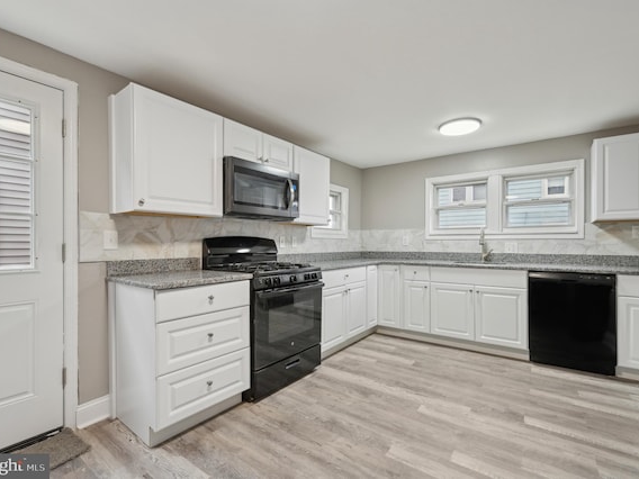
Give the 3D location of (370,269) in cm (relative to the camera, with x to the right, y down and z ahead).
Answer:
(63, 36, 388)

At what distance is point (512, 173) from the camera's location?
3654 mm

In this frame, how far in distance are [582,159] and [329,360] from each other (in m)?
3.37

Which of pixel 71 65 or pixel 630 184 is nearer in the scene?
pixel 71 65

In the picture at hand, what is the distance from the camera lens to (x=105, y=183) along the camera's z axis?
2.17 metres

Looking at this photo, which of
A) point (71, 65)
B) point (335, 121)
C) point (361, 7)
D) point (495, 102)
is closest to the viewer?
point (361, 7)

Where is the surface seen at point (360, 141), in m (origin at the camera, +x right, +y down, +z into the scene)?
(0.47, -1.12, 3.62)

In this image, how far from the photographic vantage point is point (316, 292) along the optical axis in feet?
9.42

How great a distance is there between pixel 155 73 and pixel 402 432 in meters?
2.84

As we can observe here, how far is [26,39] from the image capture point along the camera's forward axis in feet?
6.21

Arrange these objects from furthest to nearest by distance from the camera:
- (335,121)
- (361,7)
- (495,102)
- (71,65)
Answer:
(335,121) > (495,102) > (71,65) > (361,7)

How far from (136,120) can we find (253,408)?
204 centimetres

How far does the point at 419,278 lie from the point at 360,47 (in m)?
2.57

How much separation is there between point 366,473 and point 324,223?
7.92 ft

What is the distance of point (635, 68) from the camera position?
204 cm

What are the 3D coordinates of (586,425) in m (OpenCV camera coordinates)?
(1.70, 1.18, 1.97)

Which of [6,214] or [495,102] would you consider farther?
[495,102]

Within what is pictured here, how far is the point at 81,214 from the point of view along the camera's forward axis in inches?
81.6

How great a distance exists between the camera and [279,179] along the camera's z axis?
289 cm

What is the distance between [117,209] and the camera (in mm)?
2141

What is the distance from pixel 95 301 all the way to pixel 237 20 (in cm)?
191

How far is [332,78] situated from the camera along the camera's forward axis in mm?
2283
